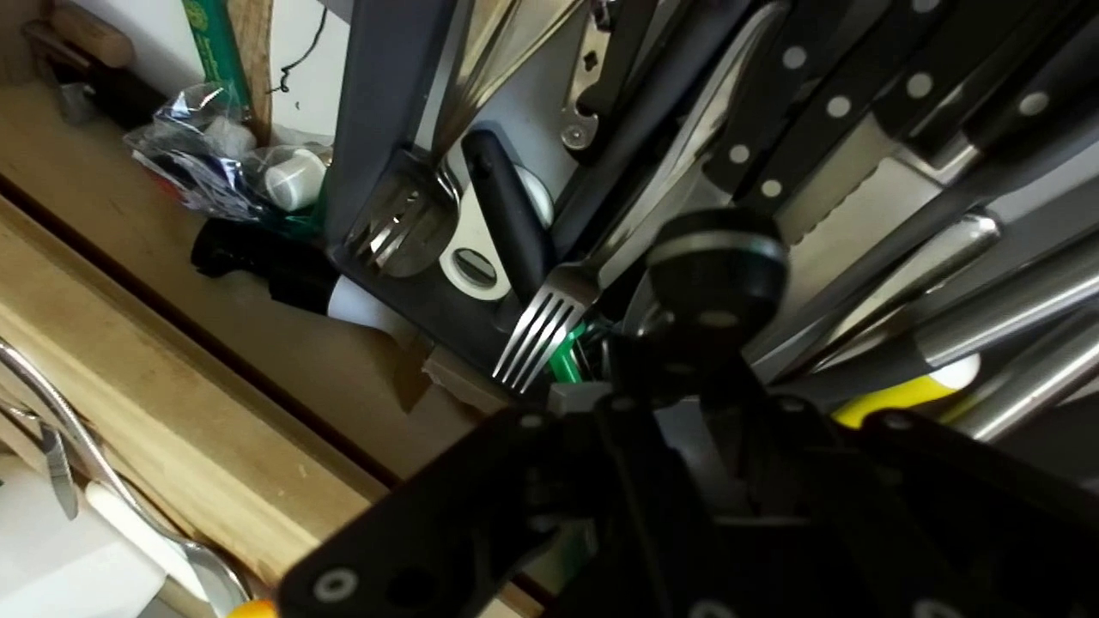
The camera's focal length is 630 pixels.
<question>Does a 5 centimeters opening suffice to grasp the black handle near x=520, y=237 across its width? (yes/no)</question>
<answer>yes</answer>
